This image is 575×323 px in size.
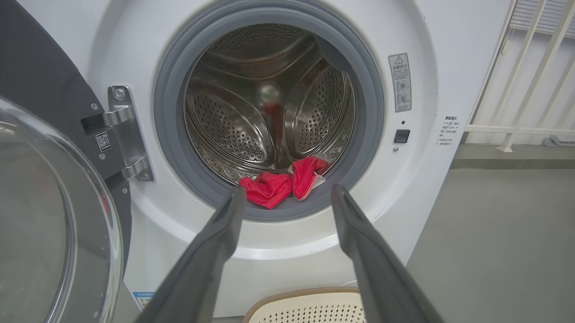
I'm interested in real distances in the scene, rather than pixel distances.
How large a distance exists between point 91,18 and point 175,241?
32.3 centimetres

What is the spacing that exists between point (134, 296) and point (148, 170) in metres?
0.301

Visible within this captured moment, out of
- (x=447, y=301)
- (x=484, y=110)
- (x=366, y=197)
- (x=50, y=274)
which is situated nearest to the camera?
(x=50, y=274)

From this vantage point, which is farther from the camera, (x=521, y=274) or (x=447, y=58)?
(x=521, y=274)

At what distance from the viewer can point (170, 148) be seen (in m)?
0.307

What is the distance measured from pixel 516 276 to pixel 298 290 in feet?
2.239

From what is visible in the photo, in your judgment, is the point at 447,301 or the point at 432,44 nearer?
the point at 432,44

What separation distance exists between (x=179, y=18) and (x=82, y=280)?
0.935 ft

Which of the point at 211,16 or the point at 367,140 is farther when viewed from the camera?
the point at 367,140

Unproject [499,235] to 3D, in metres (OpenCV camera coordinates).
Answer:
(0.762, 0.279, 0.750)

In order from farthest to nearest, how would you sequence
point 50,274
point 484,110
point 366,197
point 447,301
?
point 484,110 > point 447,301 > point 366,197 > point 50,274

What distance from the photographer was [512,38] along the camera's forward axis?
3.466ft

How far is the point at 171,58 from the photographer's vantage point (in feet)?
0.834

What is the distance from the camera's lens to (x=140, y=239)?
358 millimetres

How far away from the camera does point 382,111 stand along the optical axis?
31.4cm

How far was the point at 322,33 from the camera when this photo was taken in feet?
0.849

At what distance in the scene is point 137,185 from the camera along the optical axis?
327 mm

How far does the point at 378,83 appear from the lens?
0.295 metres

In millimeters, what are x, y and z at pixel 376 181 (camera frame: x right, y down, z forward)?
(153, 41, 372)

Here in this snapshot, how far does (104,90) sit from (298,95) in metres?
0.416

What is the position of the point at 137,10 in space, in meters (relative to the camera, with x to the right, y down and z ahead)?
(-0.163, -0.161, 0.230)

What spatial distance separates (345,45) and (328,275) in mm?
419

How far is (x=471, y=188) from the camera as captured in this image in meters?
1.024
